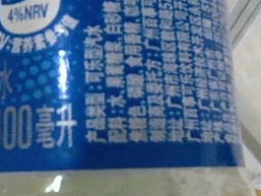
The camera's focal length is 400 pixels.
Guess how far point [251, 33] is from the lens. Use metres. 0.813 m
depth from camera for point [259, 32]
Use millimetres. 798 mm
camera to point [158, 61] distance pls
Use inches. 2.2 in
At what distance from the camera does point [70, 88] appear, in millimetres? 52 mm
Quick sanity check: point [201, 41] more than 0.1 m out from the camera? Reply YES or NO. NO
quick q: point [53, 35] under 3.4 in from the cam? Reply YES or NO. YES
